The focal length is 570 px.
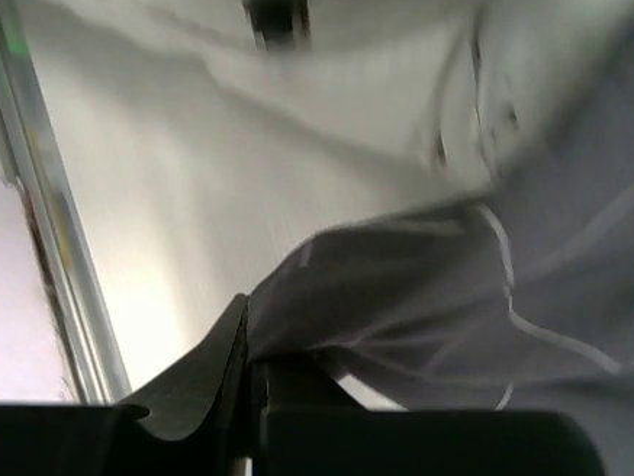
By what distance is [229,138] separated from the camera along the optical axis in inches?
14.12

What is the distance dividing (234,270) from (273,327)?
0.803 ft

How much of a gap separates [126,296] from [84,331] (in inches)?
1.59

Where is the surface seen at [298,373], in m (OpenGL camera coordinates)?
(-0.003, -0.022, -0.092)

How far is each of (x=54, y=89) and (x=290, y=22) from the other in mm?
308

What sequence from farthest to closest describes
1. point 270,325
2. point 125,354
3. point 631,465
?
point 125,354 → point 631,465 → point 270,325

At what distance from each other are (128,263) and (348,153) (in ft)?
0.54

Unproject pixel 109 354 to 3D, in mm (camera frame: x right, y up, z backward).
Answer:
(-140, -79, -374)

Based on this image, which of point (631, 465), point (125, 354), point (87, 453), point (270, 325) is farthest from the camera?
point (125, 354)

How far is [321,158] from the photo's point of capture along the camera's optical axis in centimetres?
34.6

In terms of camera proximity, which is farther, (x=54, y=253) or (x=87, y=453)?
(x=54, y=253)

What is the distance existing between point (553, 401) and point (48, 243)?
32.9cm

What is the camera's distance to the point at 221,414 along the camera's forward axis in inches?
2.90

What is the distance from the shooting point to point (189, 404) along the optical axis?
0.08m

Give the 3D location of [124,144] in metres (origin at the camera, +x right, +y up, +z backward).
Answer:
(-0.130, 0.063, -0.375)

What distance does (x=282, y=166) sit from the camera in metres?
0.35

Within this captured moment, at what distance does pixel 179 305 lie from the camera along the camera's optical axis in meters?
0.36

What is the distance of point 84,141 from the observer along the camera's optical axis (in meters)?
0.38

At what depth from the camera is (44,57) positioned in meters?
0.39

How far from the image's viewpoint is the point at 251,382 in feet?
0.30

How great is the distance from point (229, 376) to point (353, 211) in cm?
25.5

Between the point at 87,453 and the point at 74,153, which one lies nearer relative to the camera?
the point at 87,453

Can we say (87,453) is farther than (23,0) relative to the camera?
No
